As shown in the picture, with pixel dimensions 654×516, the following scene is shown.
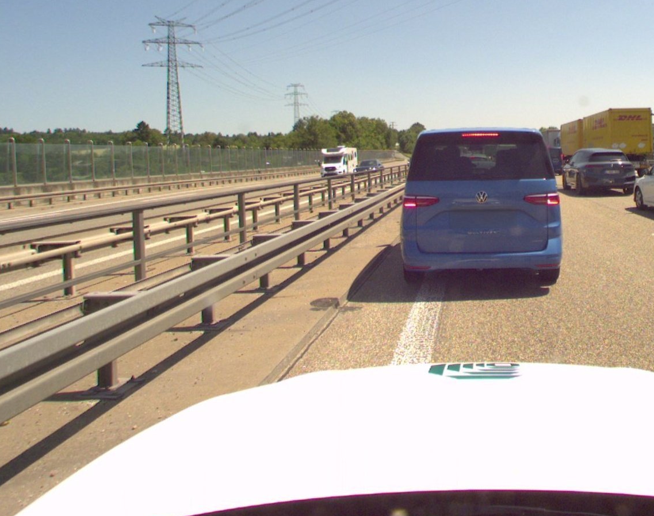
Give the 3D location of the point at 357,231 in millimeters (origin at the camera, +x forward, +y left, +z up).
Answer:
(11196, -661, 503)

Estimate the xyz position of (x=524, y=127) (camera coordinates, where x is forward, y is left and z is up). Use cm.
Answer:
(640, -241, 154)

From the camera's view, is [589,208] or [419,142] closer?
[419,142]

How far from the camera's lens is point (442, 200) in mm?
6032

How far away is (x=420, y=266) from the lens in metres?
6.26

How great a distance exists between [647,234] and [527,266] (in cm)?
502

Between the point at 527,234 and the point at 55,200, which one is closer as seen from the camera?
the point at 527,234

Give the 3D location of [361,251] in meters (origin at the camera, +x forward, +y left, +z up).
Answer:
(8.81, -0.58, 0.10)

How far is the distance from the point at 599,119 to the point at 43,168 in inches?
1268

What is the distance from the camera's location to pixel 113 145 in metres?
41.1

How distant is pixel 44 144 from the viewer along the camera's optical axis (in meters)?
35.4

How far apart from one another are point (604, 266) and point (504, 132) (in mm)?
2682

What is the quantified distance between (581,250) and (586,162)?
1141cm

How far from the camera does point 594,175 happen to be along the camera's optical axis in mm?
17625

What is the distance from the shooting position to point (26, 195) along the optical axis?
113 feet

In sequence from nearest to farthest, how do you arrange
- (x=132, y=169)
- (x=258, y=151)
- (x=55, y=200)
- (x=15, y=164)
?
(x=15, y=164) → (x=55, y=200) → (x=132, y=169) → (x=258, y=151)

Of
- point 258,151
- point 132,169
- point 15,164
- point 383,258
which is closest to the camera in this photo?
point 383,258

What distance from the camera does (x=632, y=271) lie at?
6.52 meters

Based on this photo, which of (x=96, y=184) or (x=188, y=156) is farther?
(x=188, y=156)

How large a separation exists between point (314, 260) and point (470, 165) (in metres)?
2.85

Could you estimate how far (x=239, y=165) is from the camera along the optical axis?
6049 centimetres

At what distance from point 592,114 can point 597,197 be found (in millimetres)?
19139

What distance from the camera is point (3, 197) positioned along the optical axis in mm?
32955
